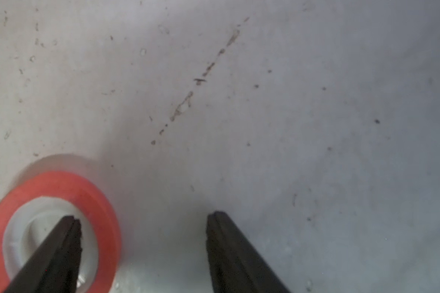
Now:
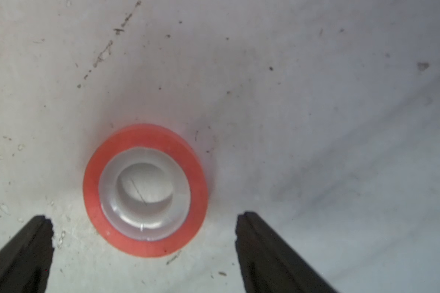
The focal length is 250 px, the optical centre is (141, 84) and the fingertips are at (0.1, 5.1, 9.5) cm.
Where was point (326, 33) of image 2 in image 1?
[436, 82]
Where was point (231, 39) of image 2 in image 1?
[329, 89]
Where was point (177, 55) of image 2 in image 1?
[268, 107]
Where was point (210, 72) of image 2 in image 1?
[306, 126]
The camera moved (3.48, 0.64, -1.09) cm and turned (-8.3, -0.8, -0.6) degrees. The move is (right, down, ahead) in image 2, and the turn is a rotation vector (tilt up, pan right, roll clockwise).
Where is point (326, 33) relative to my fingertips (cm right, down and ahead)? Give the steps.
In image 1: (436, 82)
Lens distortion: small
Without the rotation = (436, 82) rotated by (8.3, 0.8, 0.6) degrees = (448, 48)
Parallax in x = 448 - 326 = 122 px
Pixels from centre = 448 - 141 = 307 px
Depth = (focal length · move right - pixels from centre · move ahead) / parallax = (250 · 3.48 - 307 · (-1.09)) / 122 = (870 - (-334.63)) / 122 = 1204.63 / 122 = 9.9 cm
Right of the camera = (x - centre x) · depth / focal length = (326 - 141) · 9.9 / 250 = 7.3 cm
Down from the camera = (y - centre y) · depth / focal length = (33 - 84) · 9.9 / 250 = -2.0 cm
Offset = (right, down, depth) - fingertips = (7.3, -2.0, 9.9) - (0.1, 5.1, 9.5) = (7.2, -7.1, 0.4) cm
Between the fingers? no
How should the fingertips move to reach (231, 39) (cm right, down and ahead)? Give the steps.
In image 1: (329, 89)
Lens distortion: small
Without the rotation = (329, 89) rotated by (8.3, 0.8, 0.6) degrees = (336, 55)
Parallax in x = 336 - 231 = 105 px
Pixels from centre = 336 - 141 = 195 px
Depth = (focal length · move right - pixels from centre · move ahead) / parallax = (250 · 3.48 - 195 · (-1.09)) / 105 = (870 - (-212.55)) / 105 = 1082.55 / 105 = 10.3 cm
Right of the camera ≈ 3.7 cm
Down from the camera ≈ -1.7 cm
Offset = (right, down, depth) - fingertips = (3.7, -1.7, 10.3) - (0.1, 5.1, 9.5) = (3.6, -6.8, 0.8) cm
Between the fingers? no
